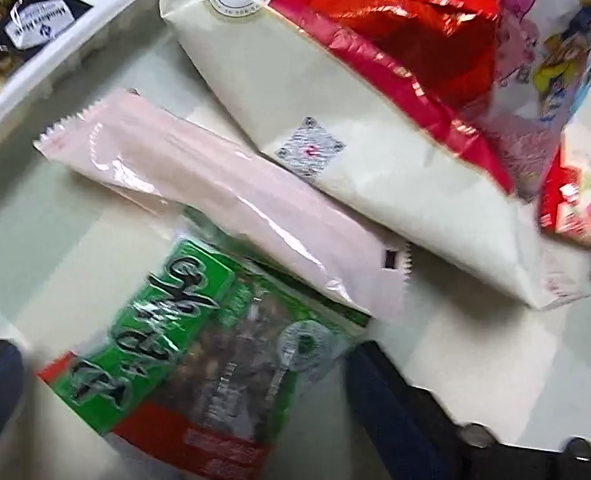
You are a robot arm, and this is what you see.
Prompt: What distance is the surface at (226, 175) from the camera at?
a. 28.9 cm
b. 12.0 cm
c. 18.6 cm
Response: b

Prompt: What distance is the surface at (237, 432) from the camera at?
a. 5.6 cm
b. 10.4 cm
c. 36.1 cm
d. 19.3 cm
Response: b

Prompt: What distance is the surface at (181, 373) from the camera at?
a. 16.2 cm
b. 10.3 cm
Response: b

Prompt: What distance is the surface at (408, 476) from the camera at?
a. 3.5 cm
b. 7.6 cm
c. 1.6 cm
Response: b

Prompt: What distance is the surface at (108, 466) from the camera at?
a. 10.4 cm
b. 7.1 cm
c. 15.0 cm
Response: a

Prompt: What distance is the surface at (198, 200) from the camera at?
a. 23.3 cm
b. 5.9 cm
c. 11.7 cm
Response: c

